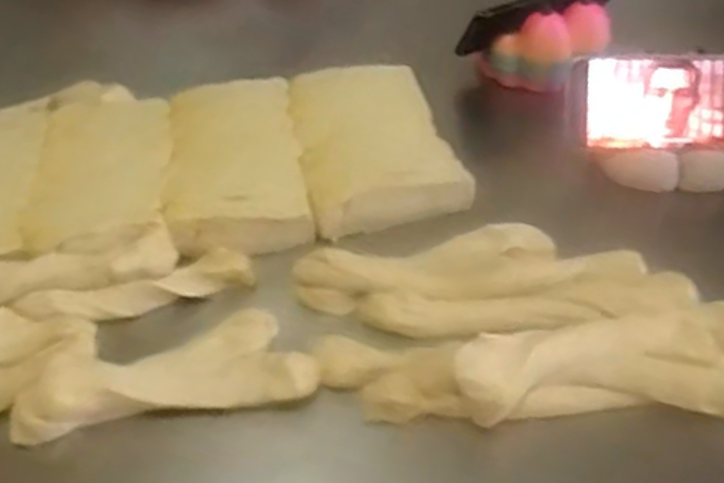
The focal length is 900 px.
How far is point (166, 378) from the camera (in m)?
0.535
